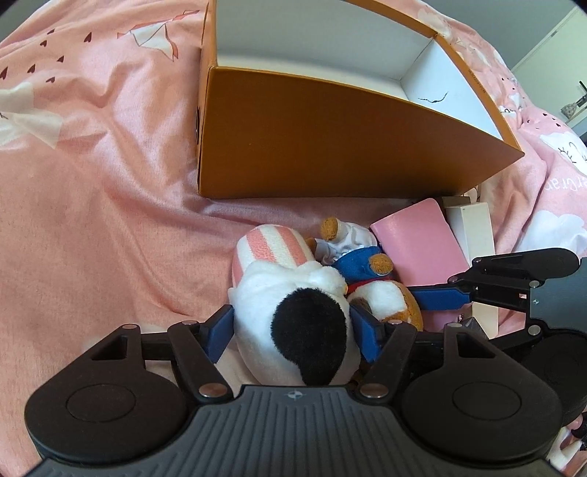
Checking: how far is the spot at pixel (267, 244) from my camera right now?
156 millimeters
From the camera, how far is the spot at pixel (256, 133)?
138 millimeters
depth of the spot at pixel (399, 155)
184 millimeters
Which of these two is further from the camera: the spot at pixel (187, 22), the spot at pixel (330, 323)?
the spot at pixel (187, 22)
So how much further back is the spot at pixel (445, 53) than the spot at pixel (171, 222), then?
75 millimeters
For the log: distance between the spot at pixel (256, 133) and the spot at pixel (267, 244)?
62 millimeters
